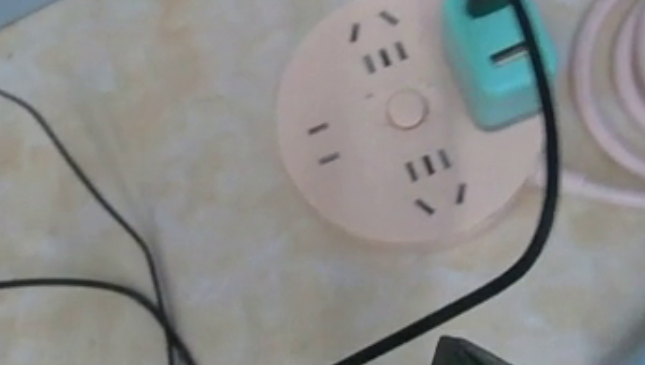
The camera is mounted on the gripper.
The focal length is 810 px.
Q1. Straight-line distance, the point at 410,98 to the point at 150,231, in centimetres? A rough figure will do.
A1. It comes to 13 centimetres.

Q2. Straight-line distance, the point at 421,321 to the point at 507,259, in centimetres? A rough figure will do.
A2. It comes to 5 centimetres.

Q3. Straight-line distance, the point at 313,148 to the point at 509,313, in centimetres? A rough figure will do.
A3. It comes to 10 centimetres.

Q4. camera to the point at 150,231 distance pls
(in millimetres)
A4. Around 352 millimetres.

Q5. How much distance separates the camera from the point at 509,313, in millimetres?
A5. The point at 509,313 sits about 322 millimetres away.

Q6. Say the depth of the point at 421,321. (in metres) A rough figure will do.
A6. The point at 421,321 sits about 0.30 metres away.

